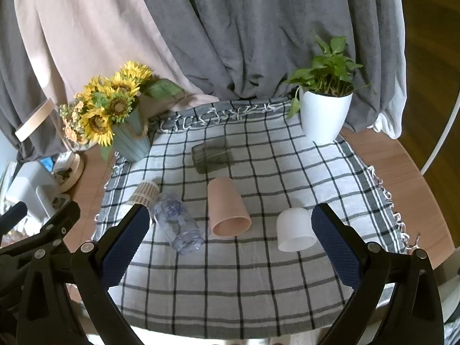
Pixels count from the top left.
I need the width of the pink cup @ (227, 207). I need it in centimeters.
6.9 centimetres

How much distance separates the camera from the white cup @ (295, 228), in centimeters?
29.5 centimetres

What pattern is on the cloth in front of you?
A checked pattern

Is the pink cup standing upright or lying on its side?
Lying on its side

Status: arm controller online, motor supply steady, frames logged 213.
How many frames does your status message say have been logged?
213 frames

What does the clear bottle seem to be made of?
Transparent plastic

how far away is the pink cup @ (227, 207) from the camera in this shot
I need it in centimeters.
33.7 centimetres

